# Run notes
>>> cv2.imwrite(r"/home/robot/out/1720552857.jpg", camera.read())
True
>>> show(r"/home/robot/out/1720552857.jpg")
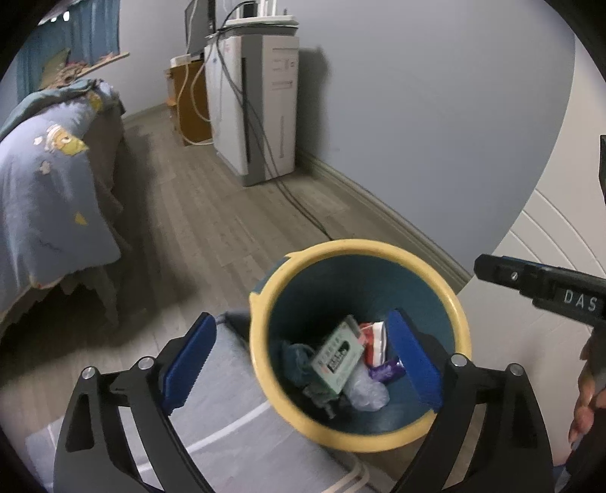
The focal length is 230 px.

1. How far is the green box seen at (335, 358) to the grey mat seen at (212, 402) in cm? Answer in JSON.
{"estimate_cm": 20.7}
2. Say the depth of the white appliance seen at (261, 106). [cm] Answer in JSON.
{"estimate_cm": 66.2}
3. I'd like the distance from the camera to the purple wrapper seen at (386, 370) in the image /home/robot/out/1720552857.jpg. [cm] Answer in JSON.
{"estimate_cm": 33.9}
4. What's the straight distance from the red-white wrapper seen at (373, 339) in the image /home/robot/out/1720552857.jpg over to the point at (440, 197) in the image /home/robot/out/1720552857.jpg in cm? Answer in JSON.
{"estimate_cm": 40.5}
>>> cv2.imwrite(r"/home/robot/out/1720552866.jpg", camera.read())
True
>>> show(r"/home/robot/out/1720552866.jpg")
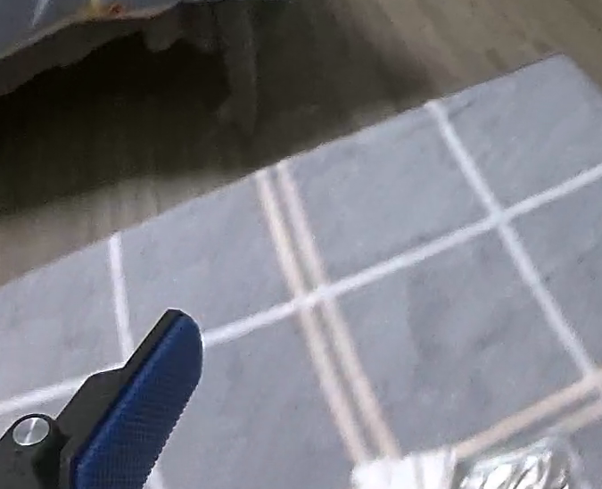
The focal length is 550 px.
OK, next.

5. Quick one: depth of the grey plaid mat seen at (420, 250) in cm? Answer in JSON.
{"estimate_cm": 32.8}
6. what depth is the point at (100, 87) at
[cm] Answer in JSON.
{"estimate_cm": 84.7}
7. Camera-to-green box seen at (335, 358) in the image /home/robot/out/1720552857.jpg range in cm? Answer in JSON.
{"estimate_cm": 33.9}
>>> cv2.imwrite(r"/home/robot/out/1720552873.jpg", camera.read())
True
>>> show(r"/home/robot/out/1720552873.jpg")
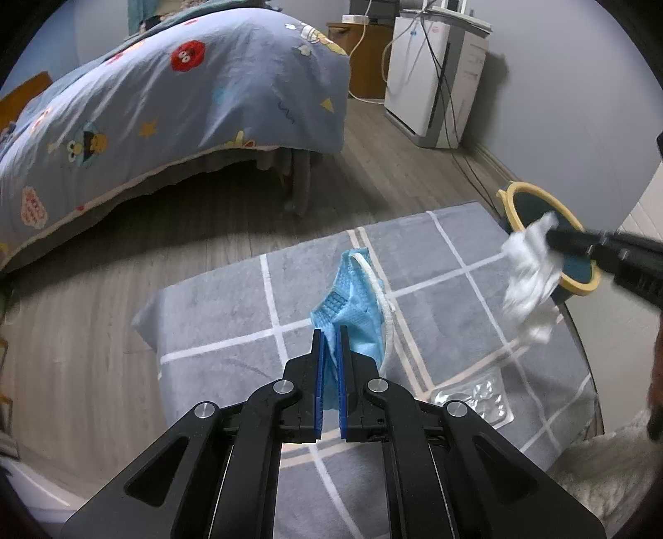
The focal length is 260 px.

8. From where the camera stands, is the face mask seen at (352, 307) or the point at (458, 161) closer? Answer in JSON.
{"estimate": "face mask seen at (352, 307)"}
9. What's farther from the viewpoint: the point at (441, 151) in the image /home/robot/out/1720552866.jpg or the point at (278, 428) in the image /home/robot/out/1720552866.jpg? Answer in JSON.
{"estimate": "point at (441, 151) in the image /home/robot/out/1720552866.jpg"}
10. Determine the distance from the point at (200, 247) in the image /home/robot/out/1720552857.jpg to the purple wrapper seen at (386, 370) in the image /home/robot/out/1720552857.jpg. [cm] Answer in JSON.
{"estimate_cm": 57.7}
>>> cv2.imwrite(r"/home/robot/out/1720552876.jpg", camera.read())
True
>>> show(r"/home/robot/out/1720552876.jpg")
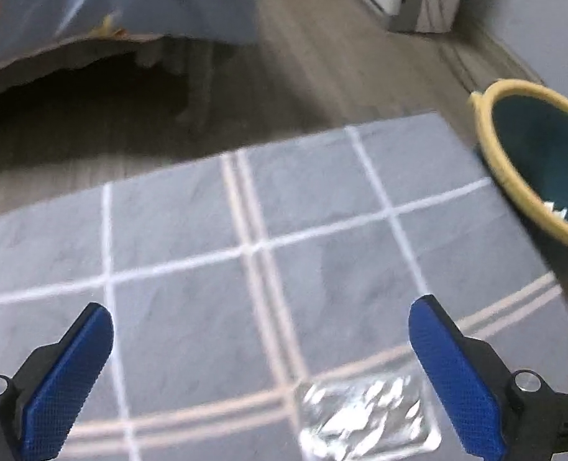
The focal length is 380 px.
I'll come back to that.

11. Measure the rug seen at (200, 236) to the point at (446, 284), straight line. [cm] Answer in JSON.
{"estimate_cm": 21.1}
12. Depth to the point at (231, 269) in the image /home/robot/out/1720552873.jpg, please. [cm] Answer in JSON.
{"estimate_cm": 29.3}
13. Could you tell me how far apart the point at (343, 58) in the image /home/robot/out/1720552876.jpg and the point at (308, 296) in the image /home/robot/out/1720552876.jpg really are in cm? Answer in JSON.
{"estimate_cm": 74.3}
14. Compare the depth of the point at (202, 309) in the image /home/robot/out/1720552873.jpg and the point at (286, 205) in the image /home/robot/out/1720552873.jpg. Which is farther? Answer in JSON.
{"estimate": "point at (286, 205) in the image /home/robot/out/1720552873.jpg"}
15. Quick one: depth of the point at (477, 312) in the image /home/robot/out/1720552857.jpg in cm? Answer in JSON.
{"estimate_cm": 39.1}
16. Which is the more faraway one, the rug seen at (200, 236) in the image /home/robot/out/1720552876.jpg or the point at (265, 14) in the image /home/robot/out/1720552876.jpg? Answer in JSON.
{"estimate": "point at (265, 14) in the image /home/robot/out/1720552876.jpg"}
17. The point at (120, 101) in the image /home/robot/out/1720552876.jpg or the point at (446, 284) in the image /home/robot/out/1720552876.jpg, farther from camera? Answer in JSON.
{"estimate": "point at (120, 101) in the image /home/robot/out/1720552876.jpg"}
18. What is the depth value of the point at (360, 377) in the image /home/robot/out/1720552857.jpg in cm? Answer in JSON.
{"estimate_cm": 34.1}
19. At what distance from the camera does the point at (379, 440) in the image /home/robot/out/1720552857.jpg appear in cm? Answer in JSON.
{"estimate_cm": 15.0}
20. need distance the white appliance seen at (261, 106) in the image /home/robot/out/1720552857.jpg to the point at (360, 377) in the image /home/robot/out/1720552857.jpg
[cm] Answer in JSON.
{"estimate_cm": 79.6}
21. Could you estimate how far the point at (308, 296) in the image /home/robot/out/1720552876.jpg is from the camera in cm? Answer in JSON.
{"estimate_cm": 29.3}
